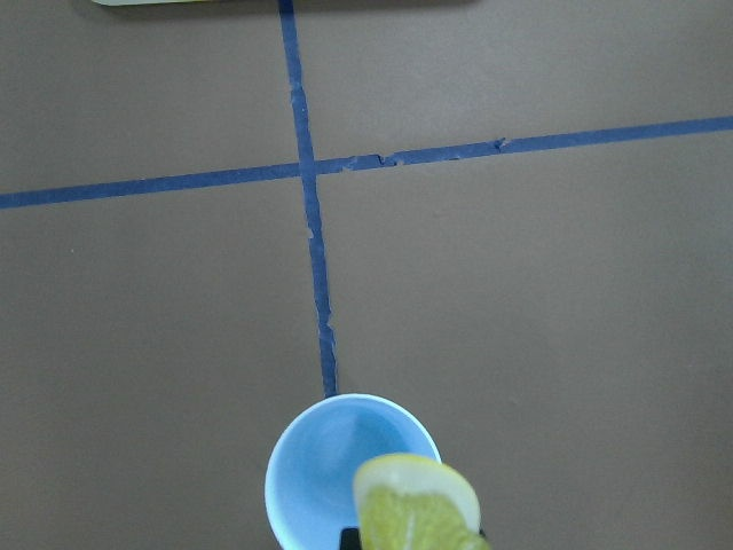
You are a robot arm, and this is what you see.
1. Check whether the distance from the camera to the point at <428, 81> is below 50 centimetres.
yep
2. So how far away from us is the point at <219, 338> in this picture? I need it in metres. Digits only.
0.321
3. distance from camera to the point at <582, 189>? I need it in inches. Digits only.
13.8
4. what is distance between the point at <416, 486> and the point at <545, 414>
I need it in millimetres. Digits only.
185
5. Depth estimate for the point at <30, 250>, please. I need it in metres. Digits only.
0.328
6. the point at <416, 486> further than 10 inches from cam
nope
